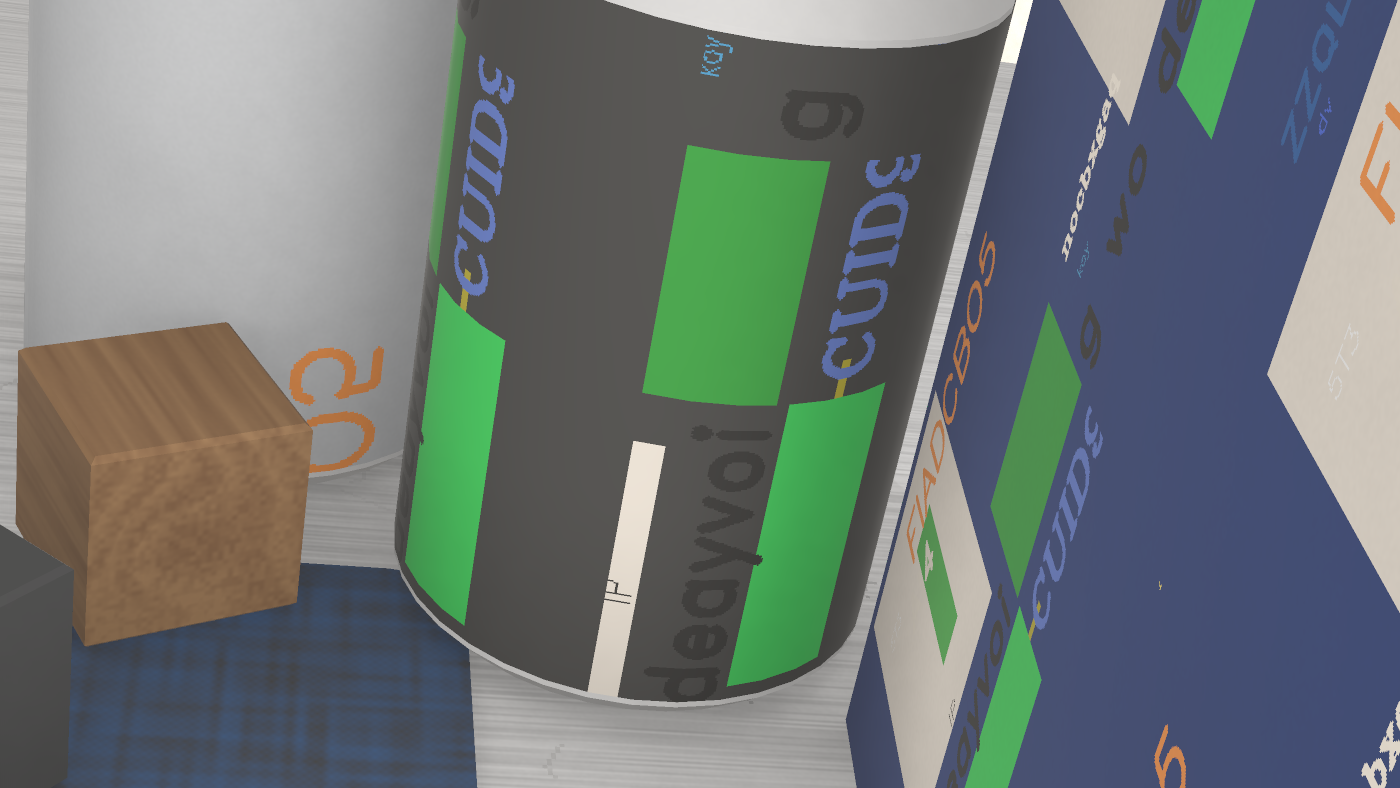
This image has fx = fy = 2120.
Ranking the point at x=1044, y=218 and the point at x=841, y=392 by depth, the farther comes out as the point at x=841, y=392.
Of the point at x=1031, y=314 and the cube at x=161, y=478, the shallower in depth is the point at x=1031, y=314.
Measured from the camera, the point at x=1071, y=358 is 23 centimeters away.
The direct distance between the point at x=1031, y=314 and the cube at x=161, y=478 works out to 12 centimeters.
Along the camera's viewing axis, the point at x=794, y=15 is 25 centimeters out.
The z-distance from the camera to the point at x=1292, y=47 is 17 centimeters.
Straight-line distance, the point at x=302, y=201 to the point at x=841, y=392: 9 centimeters.
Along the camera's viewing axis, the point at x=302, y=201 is 31 centimeters out.
